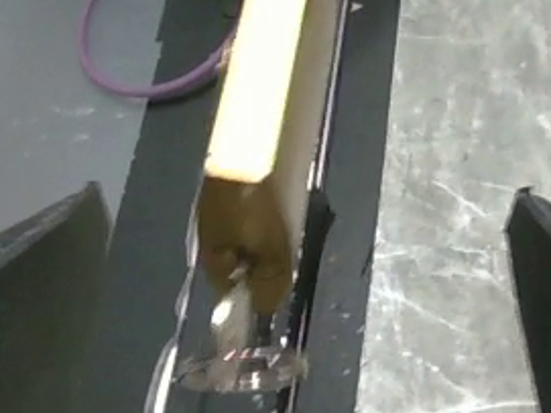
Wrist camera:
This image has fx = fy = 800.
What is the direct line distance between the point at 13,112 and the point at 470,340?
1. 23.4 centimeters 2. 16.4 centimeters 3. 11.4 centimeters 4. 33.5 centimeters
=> 4.
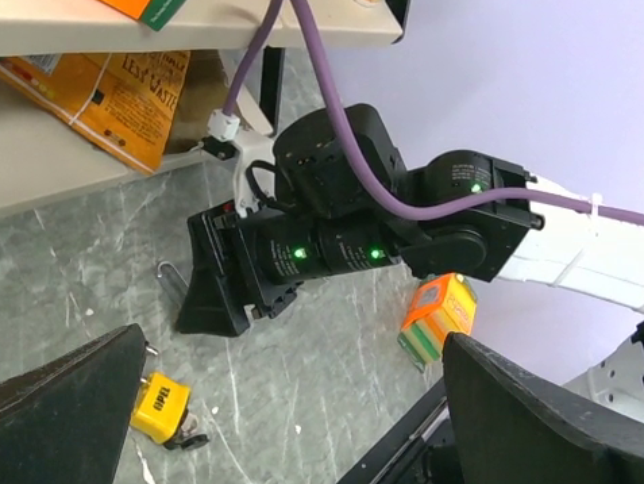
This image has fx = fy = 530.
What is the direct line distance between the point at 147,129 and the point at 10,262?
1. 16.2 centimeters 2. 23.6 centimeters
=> 1.
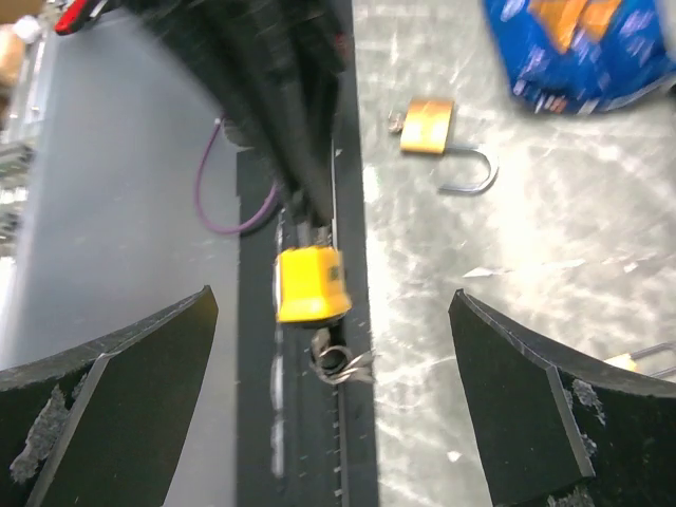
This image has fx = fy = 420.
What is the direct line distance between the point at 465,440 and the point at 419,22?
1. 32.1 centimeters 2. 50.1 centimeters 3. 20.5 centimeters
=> 2.
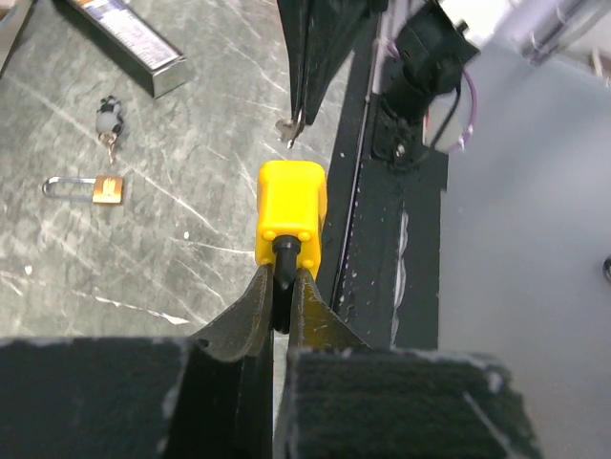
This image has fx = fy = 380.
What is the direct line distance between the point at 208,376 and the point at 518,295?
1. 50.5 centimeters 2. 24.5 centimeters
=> 1.
